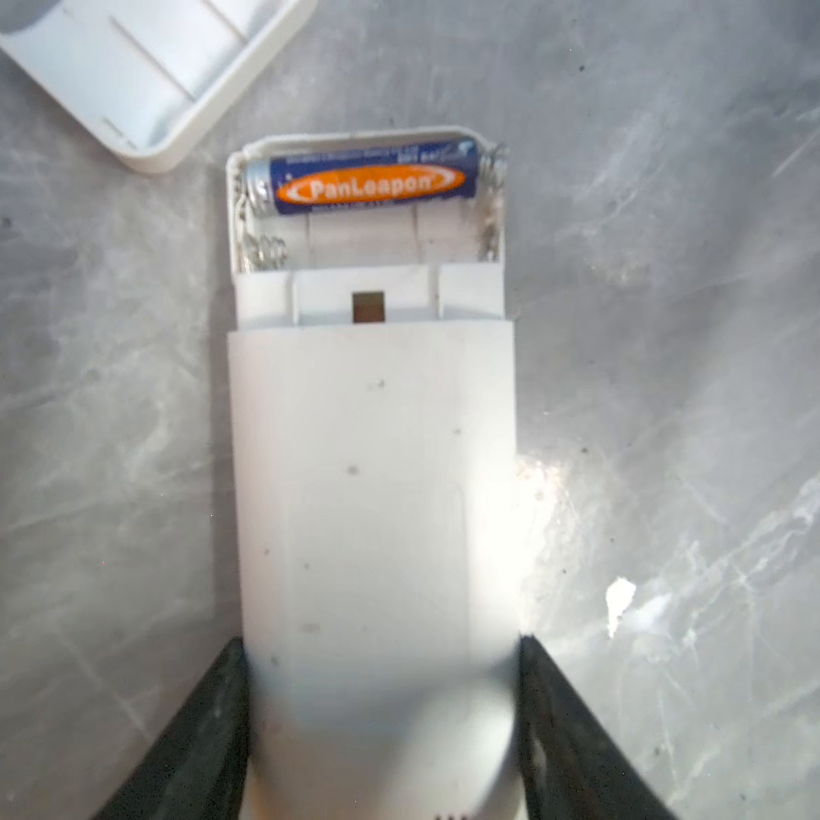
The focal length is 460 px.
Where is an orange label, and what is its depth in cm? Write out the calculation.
Pixel: (376, 183)
Endpoints: (278, 189), (465, 178)
Size in the image = sqrt((465 - 278)^2 + (189 - 178)^2) = 187 px
True size: about 3.6 cm
Distance = focal length * true size / size in the image = 460 * 3.6 / 187 = 8.9 cm
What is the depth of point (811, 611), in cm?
12.4
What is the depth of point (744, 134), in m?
0.12
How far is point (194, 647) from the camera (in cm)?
9.9
